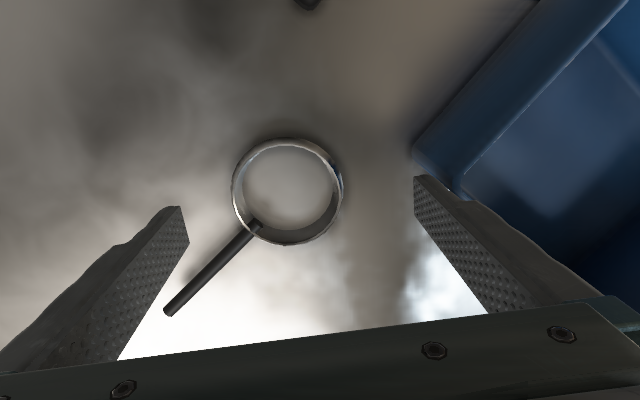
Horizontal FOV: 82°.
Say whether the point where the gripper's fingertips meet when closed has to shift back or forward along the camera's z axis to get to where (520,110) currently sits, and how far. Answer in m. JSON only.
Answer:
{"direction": "back", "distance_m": 0.028}

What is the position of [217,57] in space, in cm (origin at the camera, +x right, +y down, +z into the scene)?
(-6.6, -9.2, 23.8)

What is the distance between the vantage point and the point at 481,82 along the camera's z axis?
230mm

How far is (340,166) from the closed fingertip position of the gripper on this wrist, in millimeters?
72

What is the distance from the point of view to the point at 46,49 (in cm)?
23.1

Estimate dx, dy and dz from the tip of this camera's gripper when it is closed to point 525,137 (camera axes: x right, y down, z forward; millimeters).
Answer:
(158, -50, 55)

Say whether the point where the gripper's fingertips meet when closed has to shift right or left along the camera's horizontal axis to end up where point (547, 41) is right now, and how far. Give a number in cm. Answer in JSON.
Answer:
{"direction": "right", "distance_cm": 13.2}

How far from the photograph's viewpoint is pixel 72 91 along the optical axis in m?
0.240

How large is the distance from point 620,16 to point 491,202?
134 mm

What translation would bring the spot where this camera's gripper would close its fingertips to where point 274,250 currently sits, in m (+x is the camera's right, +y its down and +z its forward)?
(-0.024, 0.034, 0.080)

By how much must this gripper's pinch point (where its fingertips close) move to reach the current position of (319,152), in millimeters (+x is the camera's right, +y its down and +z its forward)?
(11, -37, 36)

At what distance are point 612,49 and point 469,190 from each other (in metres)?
0.126

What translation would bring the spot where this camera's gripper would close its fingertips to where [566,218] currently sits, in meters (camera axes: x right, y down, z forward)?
(0.204, 0.009, 0.080)

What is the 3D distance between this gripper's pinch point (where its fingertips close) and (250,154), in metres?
0.060

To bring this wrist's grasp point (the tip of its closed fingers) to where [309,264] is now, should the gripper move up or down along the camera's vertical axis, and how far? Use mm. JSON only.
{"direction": "down", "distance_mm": 46}

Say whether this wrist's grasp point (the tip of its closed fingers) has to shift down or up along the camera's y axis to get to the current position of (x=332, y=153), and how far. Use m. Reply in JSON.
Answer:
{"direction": "up", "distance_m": 0.039}

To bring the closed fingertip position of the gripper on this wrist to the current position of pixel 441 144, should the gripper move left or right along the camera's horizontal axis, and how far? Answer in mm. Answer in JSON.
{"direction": "right", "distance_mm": 85}

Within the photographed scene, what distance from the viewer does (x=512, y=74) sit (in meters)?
0.204

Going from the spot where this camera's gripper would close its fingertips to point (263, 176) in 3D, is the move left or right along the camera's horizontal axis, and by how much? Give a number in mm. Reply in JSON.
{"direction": "left", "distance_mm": 29}

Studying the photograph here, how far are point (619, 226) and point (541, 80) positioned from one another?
18.9cm
